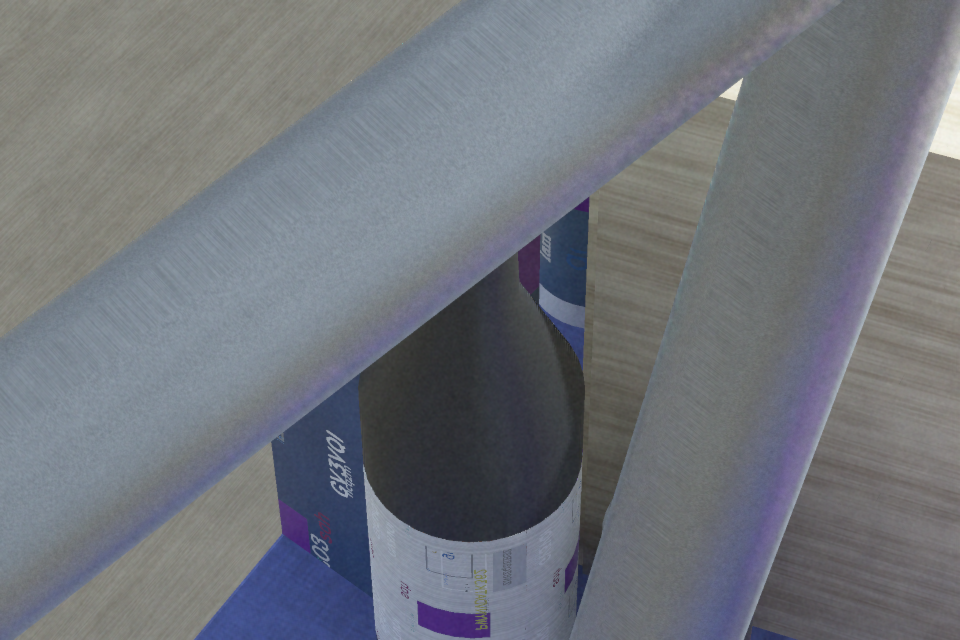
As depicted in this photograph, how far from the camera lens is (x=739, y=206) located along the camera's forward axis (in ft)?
2.096

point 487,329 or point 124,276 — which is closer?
point 124,276

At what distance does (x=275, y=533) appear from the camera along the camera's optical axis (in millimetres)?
2052

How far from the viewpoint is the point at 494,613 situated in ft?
3.031

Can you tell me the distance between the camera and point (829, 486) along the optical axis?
37.36 inches

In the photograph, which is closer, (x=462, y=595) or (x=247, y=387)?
(x=247, y=387)

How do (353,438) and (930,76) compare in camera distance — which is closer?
(930,76)

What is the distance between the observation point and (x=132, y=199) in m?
2.262

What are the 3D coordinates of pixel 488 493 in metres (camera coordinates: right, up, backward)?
(0.003, -0.057, -0.864)

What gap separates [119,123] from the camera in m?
2.316

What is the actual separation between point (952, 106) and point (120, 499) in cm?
39.5

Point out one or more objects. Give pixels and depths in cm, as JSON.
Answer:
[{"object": "bottle", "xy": [475, 471], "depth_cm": 85.6}]

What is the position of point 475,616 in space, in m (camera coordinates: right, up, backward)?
(-0.002, -0.104, -0.924)

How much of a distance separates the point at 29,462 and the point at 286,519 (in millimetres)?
574

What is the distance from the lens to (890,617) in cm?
100.0

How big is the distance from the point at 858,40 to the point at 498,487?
0.996 feet

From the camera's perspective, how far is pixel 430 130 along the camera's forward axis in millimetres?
510

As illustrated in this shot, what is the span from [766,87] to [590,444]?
379 mm
